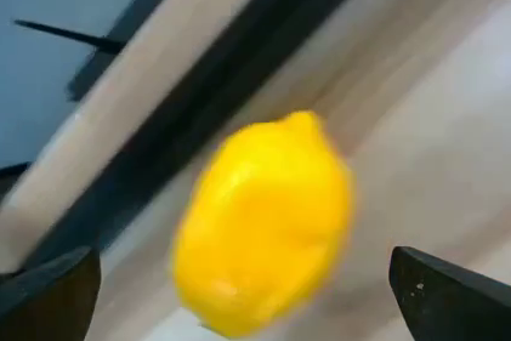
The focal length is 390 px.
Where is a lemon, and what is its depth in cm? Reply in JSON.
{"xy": [262, 225], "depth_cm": 10.4}
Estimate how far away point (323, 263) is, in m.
0.105
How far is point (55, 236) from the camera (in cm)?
15.1
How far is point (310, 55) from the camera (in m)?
0.134
